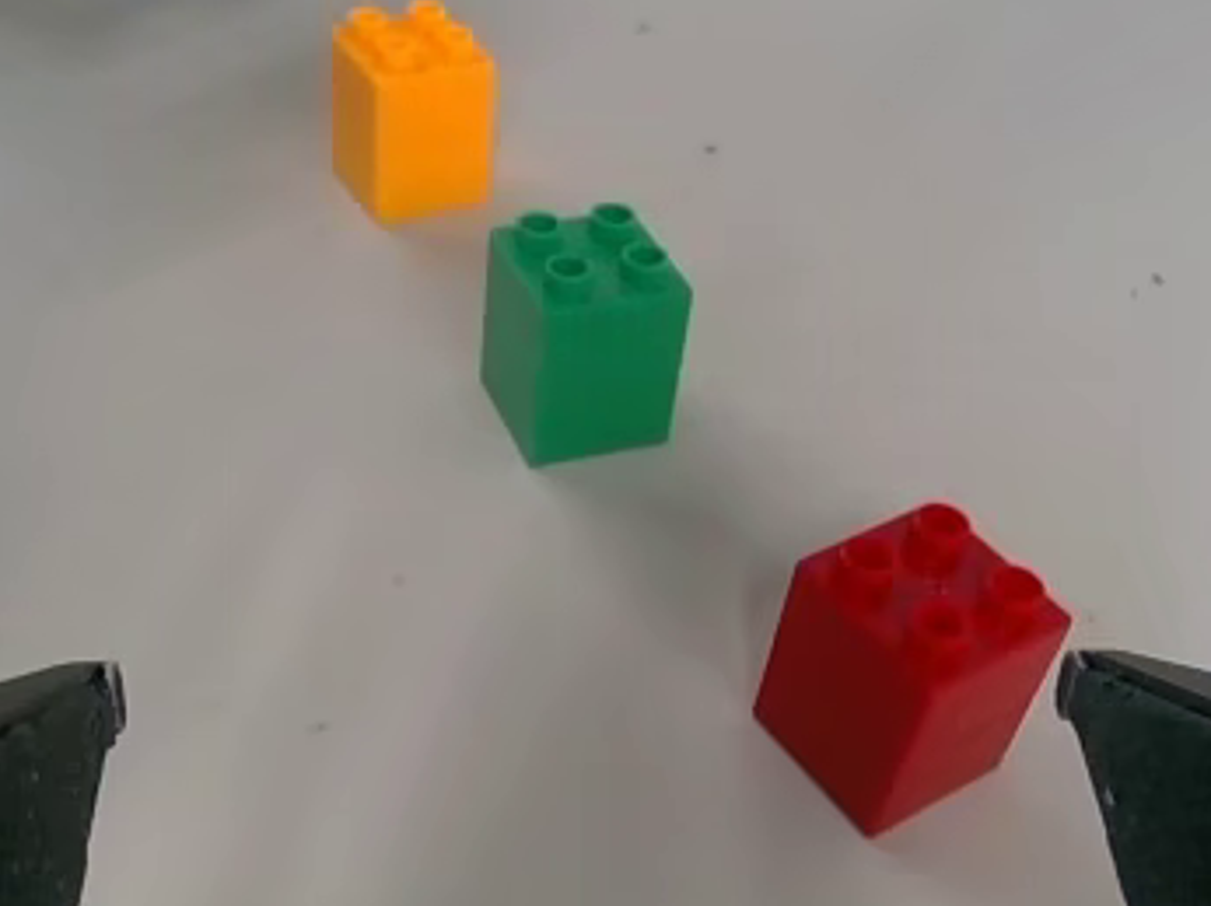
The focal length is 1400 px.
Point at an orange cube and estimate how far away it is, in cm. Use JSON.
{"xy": [411, 78], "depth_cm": 32.1}
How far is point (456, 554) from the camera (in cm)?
26.0
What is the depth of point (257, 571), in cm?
25.3
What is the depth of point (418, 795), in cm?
22.0
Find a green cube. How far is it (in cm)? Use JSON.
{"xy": [582, 334], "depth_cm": 26.2}
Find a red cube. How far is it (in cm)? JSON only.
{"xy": [918, 645], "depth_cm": 19.9}
